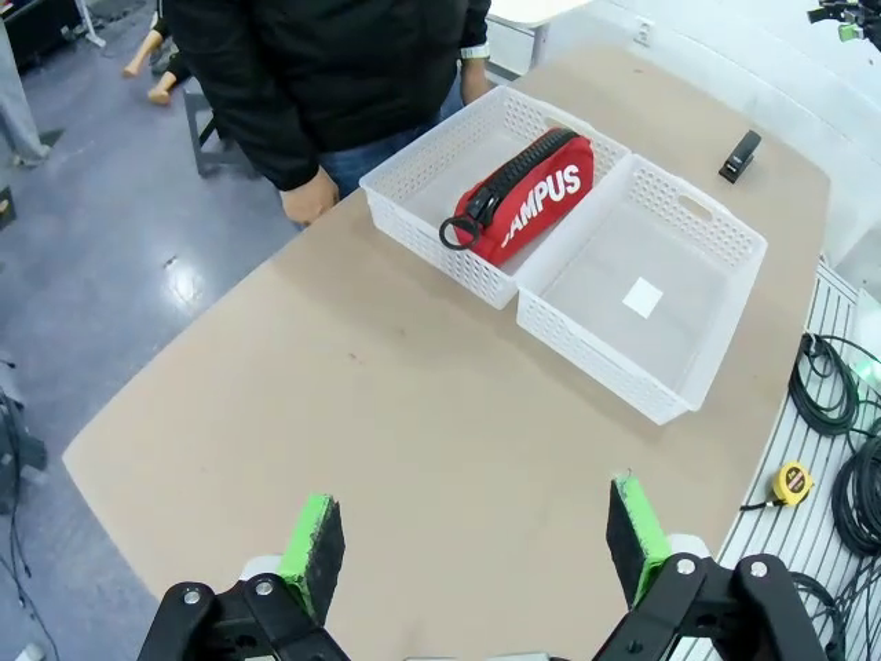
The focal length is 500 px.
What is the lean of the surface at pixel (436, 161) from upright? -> about 11 degrees
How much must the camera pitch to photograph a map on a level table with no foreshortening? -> about 30 degrees
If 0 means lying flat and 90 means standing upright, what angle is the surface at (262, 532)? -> about 0 degrees
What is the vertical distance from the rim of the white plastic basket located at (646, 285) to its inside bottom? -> about 7.0 centimeters
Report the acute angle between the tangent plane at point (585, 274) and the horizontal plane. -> about 0 degrees
